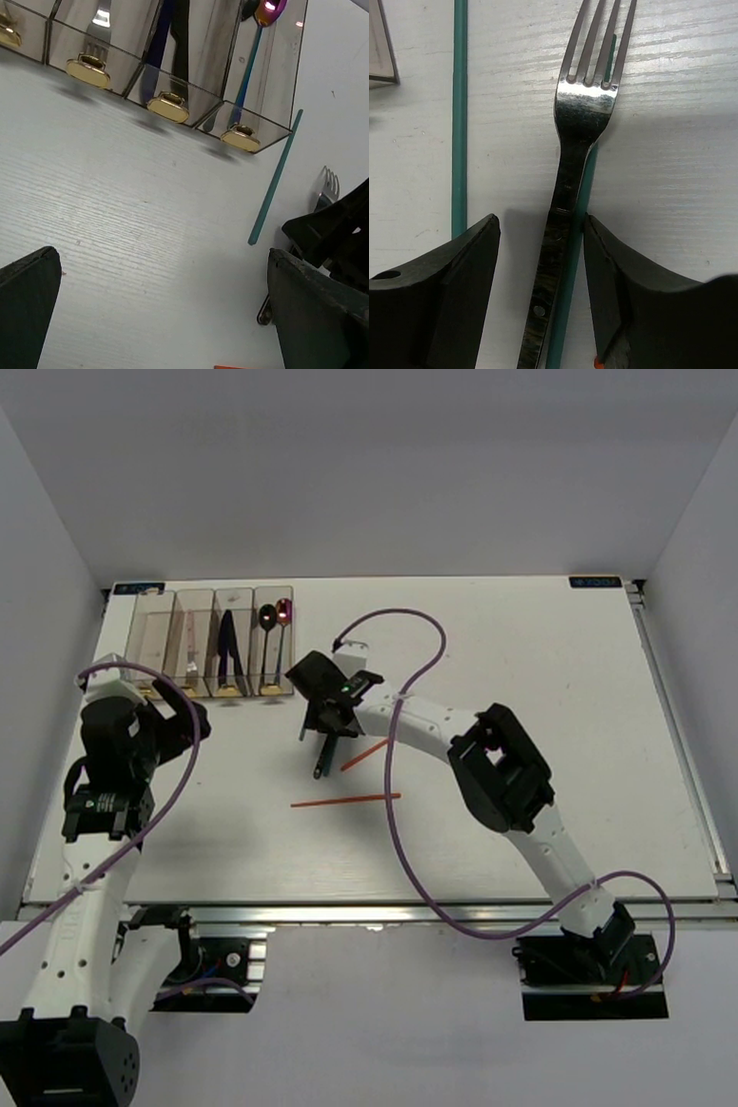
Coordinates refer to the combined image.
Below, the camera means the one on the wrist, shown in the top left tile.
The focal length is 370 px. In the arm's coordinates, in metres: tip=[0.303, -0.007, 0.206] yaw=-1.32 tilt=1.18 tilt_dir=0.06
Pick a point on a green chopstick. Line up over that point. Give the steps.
Green chopstick: at (273, 182)
Going straight down, the gripper lands at: (77, 285)
Error right in the image ≈ 0.208 m
Error up in the image ≈ 0.120 m
Image right, in the arm's axes = (cos(yaw), sin(yaw)) = (cos(-1.32), sin(-1.32)) = (0.248, -0.969)
Image up, in the arm's axes = (-sin(yaw), cos(yaw)) = (0.969, 0.248)
Move = error right * image right + error up * image up = 0.208 * (0.248, -0.969) + 0.120 * (0.969, 0.248) = (0.168, -0.172) m
Target = tip + move = (0.303, -0.007) + (0.168, -0.172) = (0.471, -0.179) m
Length of the move = sqrt(0.168^2 + (-0.172)^2) = 0.240 m
Lined up before moving (within 0.02 m)? 0.240 >= 0.02, so no
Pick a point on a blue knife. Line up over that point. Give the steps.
Blue knife: at (168, 21)
Going straight down, the gripper lands at: (77, 285)
Error right in the image ≈ 0.075 m
Error up in the image ≈ 0.286 m
Image right, in the arm's axes = (cos(yaw), sin(yaw)) = (cos(-1.32), sin(-1.32)) = (0.248, -0.969)
Image up, in the arm's axes = (-sin(yaw), cos(yaw)) = (0.969, 0.248)
Move = error right * image right + error up * image up = 0.075 * (0.248, -0.969) + 0.286 * (0.969, 0.248) = (0.296, -0.002) m
Target = tip + move = (0.303, -0.007) + (0.296, -0.002) = (0.599, -0.009) m
Length of the move = sqrt(0.296^2 + (-0.002)^2) = 0.296 m
Lined up before moving (within 0.02 m)? 0.296 >= 0.02, so no
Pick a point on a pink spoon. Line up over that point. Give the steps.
Pink spoon: at (273, 0)
Going straight down, the gripper lands at: (77, 285)
Error right in the image ≈ 0.204 m
Error up in the image ≈ 0.344 m
Image right, in the arm's axes = (cos(yaw), sin(yaw)) = (cos(-1.32), sin(-1.32)) = (0.248, -0.969)
Image up, in the arm's axes = (-sin(yaw), cos(yaw)) = (0.969, 0.248)
Move = error right * image right + error up * image up = 0.204 * (0.248, -0.969) + 0.344 * (0.969, 0.248) = (0.384, -0.112) m
Target = tip + move = (0.303, -0.007) + (0.384, -0.112) = (0.687, -0.119) m
Length of the move = sqrt(0.384^2 + (-0.112)^2) = 0.400 m
Lined up before moving (within 0.02 m)? 0.400 >= 0.02, so no
